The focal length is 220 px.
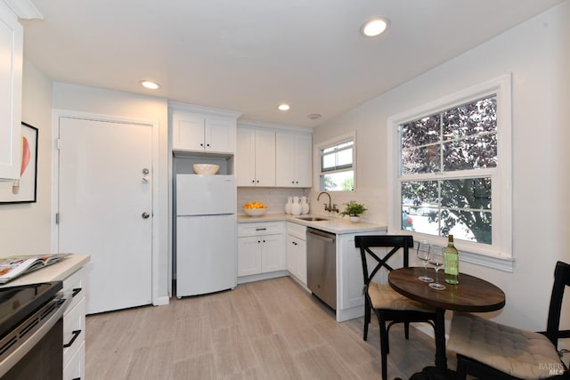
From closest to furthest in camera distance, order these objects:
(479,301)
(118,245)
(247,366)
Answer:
(479,301)
(247,366)
(118,245)

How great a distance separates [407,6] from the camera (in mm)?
1337

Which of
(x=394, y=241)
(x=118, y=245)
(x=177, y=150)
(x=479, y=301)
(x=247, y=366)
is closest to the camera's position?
(x=479, y=301)

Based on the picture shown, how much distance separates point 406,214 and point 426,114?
1004mm

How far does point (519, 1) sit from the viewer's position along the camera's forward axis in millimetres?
1304

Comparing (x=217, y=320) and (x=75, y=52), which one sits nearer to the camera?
(x=75, y=52)

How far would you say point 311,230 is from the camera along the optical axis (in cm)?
271

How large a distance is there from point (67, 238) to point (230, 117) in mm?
2251

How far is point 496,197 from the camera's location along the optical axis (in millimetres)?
1613

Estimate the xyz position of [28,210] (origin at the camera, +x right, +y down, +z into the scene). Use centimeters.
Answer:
(-215, 17, 187)

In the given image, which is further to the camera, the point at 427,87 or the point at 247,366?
the point at 427,87

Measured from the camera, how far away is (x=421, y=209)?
2197 millimetres

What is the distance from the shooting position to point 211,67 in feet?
6.50

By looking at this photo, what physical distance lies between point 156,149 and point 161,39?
1291mm

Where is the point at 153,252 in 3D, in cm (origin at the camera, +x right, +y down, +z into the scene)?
(-150, 71, 256)

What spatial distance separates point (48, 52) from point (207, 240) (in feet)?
7.25

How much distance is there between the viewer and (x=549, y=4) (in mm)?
1328

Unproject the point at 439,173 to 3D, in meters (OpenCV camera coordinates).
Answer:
(1.38, -0.15, 2.00)

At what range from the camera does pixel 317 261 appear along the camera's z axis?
256 centimetres

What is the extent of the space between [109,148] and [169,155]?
594 mm

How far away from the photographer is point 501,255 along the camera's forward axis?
154 centimetres

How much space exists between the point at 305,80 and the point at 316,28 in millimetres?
729
